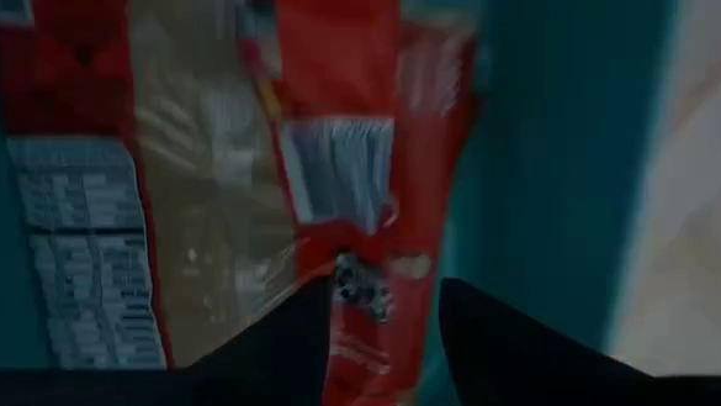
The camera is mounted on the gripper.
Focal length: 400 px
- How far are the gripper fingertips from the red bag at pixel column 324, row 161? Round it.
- 4cm
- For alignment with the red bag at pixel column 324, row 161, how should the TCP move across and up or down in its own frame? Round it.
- 2cm left, 3cm up
